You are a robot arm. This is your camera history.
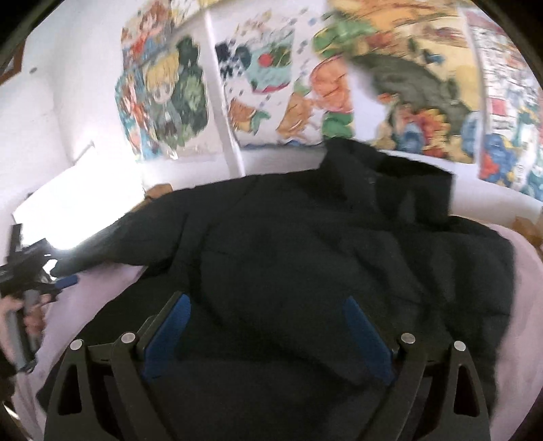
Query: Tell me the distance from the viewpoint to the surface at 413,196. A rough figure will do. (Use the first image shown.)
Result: 25 centimeters
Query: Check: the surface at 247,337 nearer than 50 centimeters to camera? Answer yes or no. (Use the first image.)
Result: yes
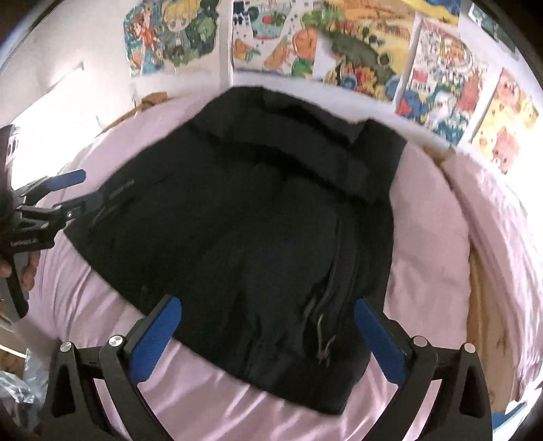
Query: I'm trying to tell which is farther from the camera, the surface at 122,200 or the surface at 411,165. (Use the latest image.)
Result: the surface at 411,165
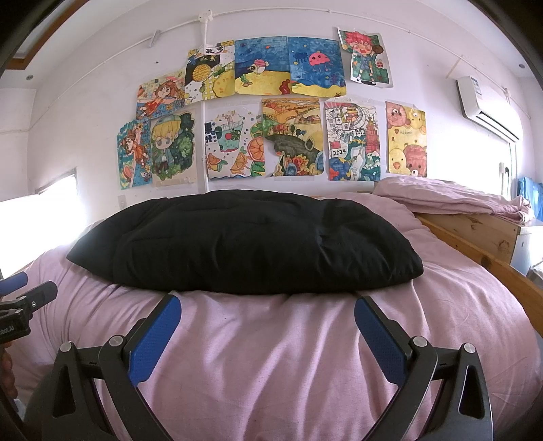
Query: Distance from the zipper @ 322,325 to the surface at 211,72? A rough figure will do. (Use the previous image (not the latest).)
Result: 77 centimeters
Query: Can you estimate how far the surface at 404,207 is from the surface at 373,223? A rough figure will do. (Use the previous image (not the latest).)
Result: 9 centimeters
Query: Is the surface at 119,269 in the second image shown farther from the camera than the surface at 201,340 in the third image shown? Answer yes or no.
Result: yes
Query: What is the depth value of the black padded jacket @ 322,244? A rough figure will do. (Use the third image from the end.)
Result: 24 centimeters
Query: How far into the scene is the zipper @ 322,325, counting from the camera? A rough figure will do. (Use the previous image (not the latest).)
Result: 22 centimeters
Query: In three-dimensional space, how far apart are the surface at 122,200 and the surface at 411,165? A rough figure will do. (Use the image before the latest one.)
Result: 61 centimeters
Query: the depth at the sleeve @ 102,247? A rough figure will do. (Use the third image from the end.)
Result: 29 centimeters
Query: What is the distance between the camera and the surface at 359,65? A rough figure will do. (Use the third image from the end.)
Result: 24 centimeters
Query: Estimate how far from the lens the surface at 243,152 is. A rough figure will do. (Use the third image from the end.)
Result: 46 centimeters
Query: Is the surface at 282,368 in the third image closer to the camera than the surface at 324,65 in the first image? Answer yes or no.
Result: yes
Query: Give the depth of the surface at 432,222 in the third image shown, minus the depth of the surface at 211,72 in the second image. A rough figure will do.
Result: -11 centimeters
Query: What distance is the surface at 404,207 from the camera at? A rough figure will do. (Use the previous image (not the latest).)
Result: 34 centimeters
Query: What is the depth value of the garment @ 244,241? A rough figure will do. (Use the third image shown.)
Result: 21 centimeters
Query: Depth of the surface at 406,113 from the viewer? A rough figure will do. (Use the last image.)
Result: 72 centimeters
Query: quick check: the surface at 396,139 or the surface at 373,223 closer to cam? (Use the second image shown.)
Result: the surface at 373,223
